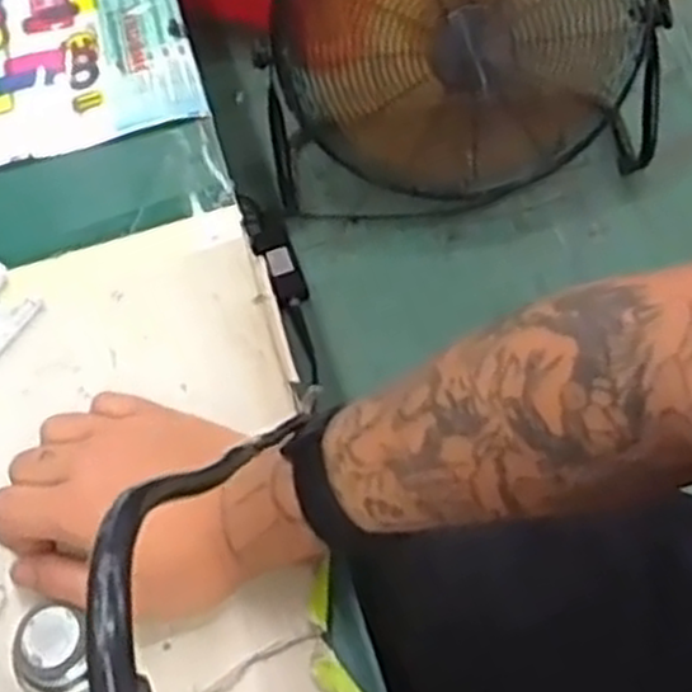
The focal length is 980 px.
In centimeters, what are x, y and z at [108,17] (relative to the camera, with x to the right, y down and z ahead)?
(-17.0, -23.6, 69.0)

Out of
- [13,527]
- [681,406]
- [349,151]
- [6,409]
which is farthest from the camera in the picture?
[349,151]

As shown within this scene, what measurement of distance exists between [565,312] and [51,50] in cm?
46.8

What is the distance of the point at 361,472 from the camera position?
0.427m

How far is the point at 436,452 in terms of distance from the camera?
0.404 metres

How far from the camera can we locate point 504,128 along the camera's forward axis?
129.9 cm

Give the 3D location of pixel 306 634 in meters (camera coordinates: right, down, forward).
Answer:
(-0.019, 0.141, 0.500)

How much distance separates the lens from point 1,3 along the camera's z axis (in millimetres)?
707

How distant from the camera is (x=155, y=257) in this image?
0.599 metres

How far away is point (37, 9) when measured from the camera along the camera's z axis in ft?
2.300

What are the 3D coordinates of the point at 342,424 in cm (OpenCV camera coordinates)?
(-0.1, 3.4, 44.3)

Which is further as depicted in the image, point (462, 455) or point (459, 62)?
point (459, 62)

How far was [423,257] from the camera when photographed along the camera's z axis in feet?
5.019

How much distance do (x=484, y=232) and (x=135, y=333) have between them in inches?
38.96

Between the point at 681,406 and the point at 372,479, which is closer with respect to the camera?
the point at 681,406

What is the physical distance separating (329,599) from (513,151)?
3.172 feet

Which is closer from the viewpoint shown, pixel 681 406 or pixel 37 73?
pixel 681 406

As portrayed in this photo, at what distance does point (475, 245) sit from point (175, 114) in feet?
2.989

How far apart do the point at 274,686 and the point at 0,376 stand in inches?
9.25

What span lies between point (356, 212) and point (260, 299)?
38.73 inches

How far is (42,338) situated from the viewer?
22.96 inches

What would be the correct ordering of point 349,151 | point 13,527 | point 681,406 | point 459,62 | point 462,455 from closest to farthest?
point 681,406, point 462,455, point 13,527, point 459,62, point 349,151

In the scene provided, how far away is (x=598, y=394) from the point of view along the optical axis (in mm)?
354
